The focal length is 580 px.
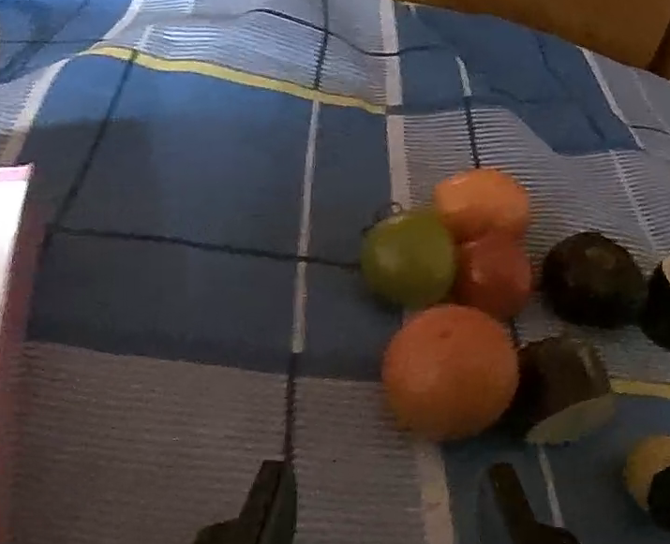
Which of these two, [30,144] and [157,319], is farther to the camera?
[30,144]

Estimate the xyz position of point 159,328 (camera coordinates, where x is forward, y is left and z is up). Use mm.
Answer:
(176, 56, -17)

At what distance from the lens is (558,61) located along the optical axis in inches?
14.23

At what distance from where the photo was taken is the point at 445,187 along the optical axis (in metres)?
0.214

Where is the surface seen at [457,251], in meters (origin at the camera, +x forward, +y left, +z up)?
(0.194, -0.042, 0.007)

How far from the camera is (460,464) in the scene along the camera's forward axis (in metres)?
0.157

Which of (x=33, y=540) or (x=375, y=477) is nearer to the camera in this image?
(x=33, y=540)

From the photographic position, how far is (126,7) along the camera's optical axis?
327 millimetres

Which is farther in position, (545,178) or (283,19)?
(283,19)

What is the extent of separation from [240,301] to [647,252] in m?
0.184

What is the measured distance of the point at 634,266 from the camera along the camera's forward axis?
20.6 cm

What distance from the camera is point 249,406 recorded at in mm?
161

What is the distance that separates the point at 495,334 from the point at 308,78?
7.09 inches

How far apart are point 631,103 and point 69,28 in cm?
37.1

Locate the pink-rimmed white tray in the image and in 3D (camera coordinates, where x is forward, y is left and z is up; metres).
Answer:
[10, 273], at (0.142, 0.090, 0.001)

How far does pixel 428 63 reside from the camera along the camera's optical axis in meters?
0.297

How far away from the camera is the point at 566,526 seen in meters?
0.147

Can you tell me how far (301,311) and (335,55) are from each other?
0.163 meters
